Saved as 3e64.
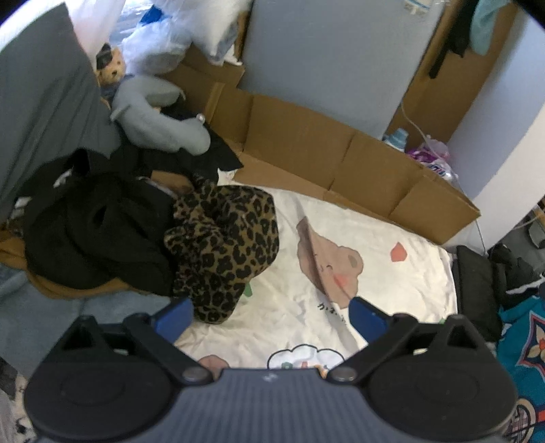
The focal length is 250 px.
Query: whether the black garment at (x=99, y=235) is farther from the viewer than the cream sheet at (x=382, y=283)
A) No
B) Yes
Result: A
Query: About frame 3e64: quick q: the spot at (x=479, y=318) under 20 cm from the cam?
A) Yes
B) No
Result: B
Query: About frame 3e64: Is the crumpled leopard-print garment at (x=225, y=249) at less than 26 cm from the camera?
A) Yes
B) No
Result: B
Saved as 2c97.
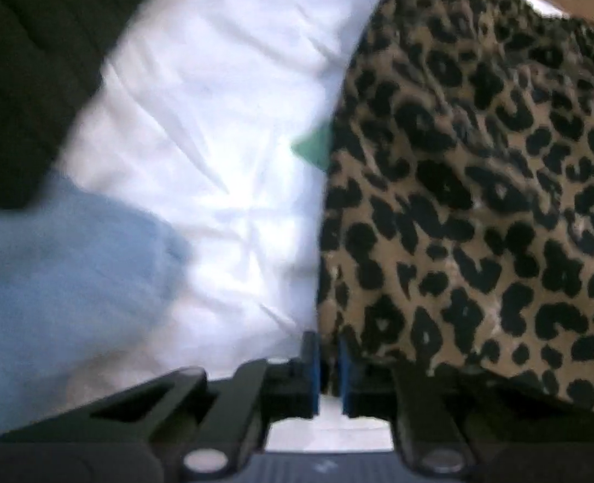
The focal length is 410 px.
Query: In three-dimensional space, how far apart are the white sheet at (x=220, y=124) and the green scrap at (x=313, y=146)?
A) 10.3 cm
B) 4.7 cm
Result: B
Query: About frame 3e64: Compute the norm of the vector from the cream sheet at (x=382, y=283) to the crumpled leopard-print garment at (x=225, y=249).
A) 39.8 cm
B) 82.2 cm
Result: A
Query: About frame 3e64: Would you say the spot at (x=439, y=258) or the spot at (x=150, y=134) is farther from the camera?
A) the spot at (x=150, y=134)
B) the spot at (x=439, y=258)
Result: B
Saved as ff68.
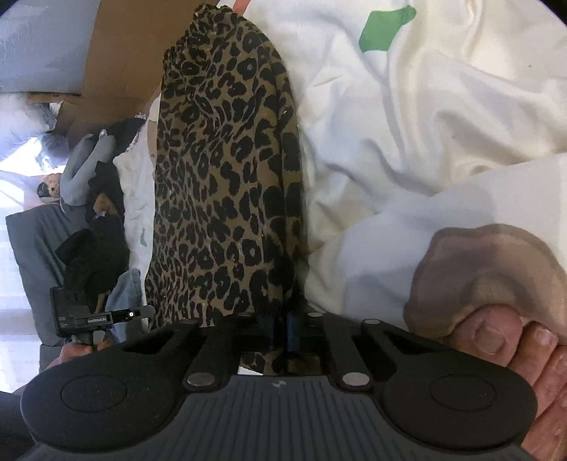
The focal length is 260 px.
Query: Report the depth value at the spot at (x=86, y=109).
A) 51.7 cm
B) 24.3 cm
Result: A
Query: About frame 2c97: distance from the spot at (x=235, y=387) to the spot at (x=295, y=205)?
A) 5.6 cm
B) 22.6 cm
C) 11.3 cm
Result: C
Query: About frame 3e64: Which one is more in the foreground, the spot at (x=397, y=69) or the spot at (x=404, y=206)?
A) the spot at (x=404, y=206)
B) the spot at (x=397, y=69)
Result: B
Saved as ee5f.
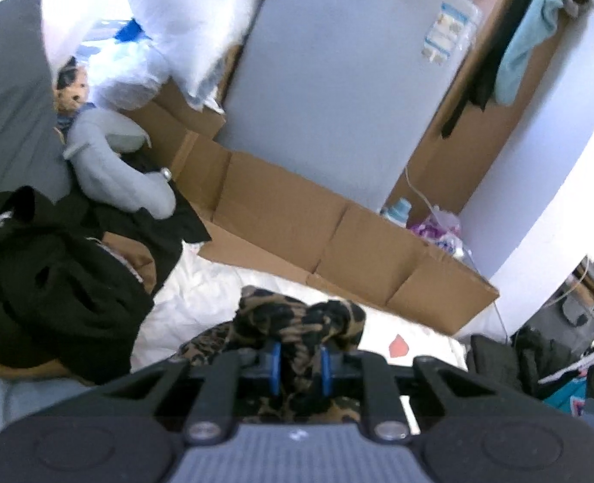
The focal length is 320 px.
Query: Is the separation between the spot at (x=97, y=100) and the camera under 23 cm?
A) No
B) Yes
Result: A
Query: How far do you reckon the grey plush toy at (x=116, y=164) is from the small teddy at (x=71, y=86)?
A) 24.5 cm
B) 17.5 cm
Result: B
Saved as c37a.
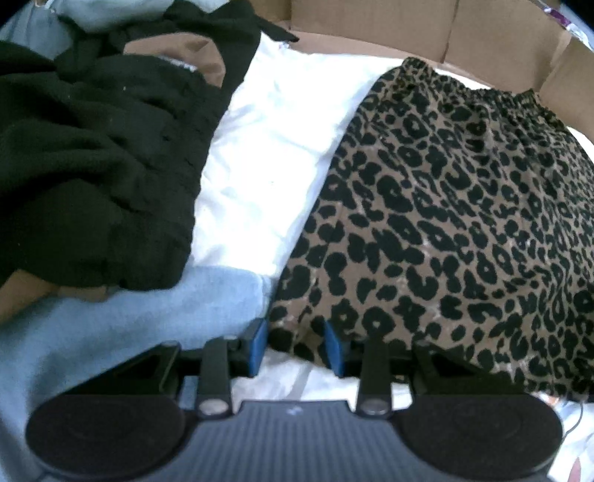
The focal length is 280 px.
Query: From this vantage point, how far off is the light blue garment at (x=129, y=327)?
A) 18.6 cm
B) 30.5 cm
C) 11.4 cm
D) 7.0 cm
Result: C
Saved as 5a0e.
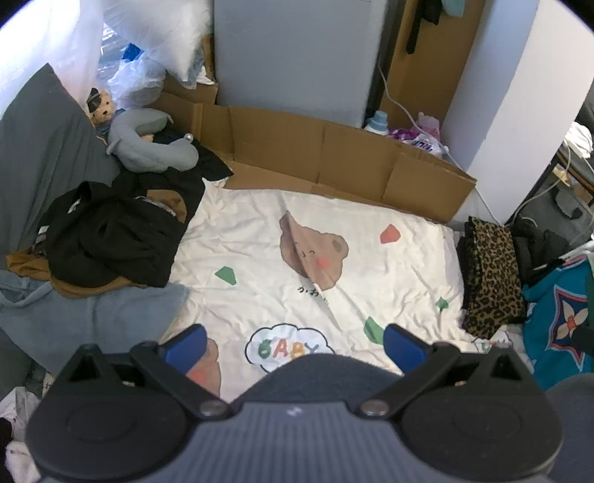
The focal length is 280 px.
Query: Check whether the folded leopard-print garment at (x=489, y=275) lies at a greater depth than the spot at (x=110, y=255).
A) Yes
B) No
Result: A
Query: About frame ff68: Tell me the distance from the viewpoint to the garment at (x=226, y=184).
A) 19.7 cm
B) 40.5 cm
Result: A
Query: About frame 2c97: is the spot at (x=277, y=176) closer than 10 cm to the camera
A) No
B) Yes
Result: A
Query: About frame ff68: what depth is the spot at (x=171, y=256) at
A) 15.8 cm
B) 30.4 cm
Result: B
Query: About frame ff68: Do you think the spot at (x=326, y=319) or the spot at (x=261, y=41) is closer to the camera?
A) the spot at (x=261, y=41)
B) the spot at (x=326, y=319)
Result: B
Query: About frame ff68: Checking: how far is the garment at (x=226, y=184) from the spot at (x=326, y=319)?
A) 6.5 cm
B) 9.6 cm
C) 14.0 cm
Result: C
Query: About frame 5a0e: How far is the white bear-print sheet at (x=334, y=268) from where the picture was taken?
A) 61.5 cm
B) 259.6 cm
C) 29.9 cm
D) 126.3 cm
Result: A
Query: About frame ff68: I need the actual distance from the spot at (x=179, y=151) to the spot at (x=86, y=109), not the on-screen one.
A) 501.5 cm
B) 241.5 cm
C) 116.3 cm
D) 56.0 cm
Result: D
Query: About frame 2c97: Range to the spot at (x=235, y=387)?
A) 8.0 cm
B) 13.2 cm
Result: A
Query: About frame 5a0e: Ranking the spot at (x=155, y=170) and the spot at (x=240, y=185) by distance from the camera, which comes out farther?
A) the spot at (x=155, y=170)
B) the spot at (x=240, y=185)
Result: B
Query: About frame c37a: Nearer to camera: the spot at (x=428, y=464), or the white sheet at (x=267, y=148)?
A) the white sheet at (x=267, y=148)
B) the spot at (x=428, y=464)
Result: B
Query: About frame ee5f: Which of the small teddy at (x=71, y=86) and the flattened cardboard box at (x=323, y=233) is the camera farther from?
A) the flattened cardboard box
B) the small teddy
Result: A
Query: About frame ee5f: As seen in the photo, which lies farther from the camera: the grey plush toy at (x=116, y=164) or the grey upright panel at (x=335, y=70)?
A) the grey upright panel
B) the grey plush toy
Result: A
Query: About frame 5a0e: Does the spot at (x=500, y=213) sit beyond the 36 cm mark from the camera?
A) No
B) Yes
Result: B
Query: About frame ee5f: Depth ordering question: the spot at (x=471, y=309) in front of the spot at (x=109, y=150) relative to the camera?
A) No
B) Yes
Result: A
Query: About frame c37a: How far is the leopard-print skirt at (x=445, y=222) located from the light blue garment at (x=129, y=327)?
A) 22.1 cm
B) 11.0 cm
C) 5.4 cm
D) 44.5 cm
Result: A
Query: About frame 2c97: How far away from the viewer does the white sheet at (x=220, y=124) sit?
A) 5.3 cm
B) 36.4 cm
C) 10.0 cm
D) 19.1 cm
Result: D
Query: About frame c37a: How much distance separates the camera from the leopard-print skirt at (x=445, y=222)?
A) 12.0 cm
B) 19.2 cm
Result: B
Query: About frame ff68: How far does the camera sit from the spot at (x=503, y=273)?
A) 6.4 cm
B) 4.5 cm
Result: A
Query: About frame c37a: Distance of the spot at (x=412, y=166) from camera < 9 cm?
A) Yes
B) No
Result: B
